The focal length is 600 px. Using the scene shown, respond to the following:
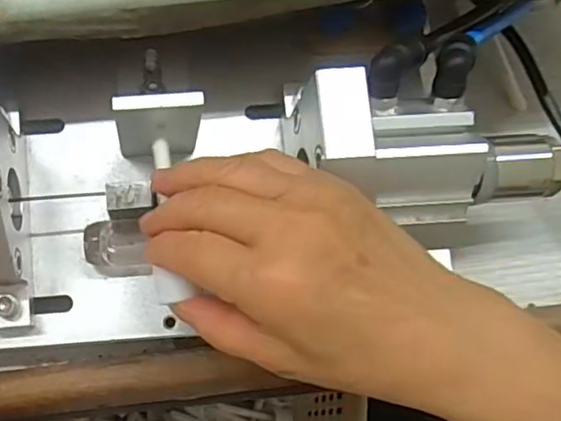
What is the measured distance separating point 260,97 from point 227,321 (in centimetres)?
13.3

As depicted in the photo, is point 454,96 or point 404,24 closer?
point 454,96

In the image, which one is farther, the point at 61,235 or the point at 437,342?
the point at 61,235

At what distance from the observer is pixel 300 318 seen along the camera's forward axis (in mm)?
195

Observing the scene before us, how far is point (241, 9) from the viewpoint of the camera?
25.7 cm

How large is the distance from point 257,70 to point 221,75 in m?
0.019

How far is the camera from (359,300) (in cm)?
20.2

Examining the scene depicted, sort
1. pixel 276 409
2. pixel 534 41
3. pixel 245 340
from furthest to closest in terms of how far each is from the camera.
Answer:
pixel 276 409, pixel 534 41, pixel 245 340

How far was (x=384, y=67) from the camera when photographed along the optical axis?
255 mm

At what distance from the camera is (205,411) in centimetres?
50.3

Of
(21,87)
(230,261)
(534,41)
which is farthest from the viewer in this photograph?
(534,41)

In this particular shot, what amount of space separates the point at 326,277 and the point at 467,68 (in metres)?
0.119

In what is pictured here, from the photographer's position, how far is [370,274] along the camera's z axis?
0.207m

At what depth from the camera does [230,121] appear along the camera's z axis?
310 mm

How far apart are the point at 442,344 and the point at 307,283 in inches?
2.00

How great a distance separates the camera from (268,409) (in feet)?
1.748

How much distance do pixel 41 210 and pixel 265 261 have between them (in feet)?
0.466

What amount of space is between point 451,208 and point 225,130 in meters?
0.112

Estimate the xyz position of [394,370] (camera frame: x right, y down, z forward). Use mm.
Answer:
(36, 53, 207)

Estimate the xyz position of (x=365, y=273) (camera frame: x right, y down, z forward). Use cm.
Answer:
(2.6, 2.1, 20.6)

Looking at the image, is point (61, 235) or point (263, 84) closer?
point (61, 235)

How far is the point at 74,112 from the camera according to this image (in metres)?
0.294

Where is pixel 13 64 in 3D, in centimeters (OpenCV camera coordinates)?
(-12.8, -7.0, 27.6)
